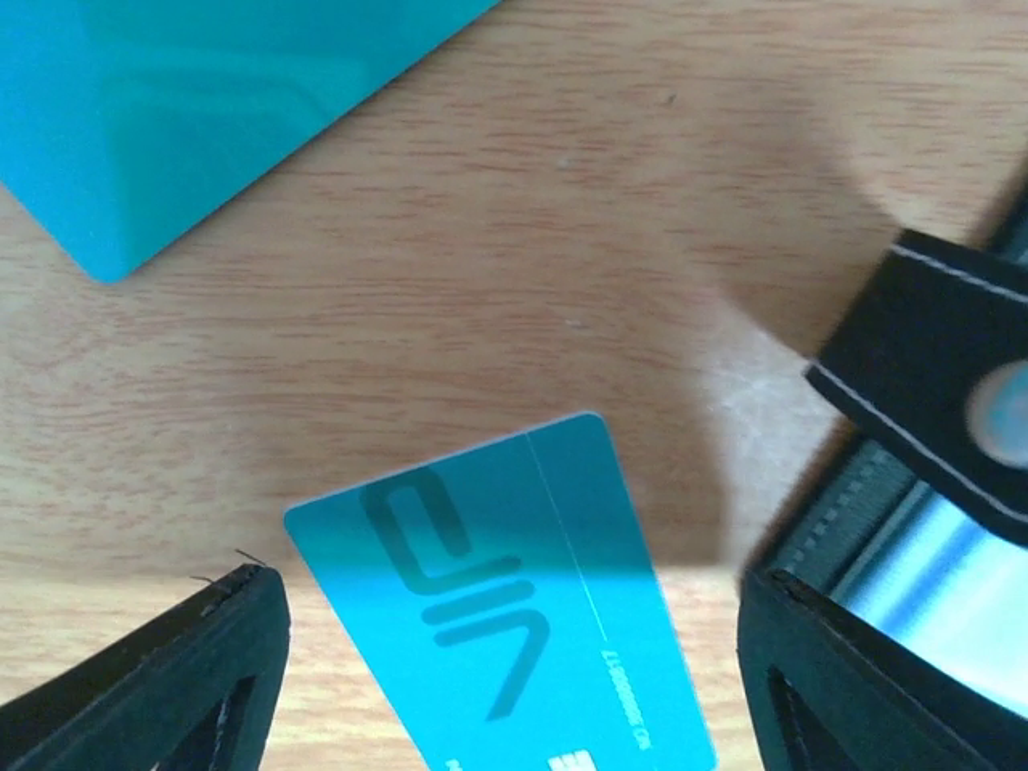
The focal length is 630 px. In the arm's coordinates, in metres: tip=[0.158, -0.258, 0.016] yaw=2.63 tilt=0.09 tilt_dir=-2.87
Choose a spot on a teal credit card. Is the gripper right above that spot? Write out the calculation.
Teal credit card: at (487, 579)
Spot straight below the gripper: (509, 561)
Error right in the picture ~ -0.003 m
Error up in the picture ~ -0.004 m
Picture right, in the arm's axes = (cos(yaw), sin(yaw)) = (cos(2.63), sin(2.63)) = (-0.872, 0.490)
Picture up, in the arm's axes = (-sin(yaw), cos(yaw)) = (-0.490, -0.872)
Move = error right * picture right + error up * picture up = -0.003 * (-0.872, 0.490) + (-0.004) * (-0.490, -0.872) = (0.005, 0.002) m
Goal = tip + move = (0.158, -0.258) + (0.005, 0.002) = (0.163, -0.256) m
Distance to move = sqrt(0.005**2 + 0.002**2) = 0.005 m
Lined up (within 0.02 m)? 0.005 < 0.02, so yes
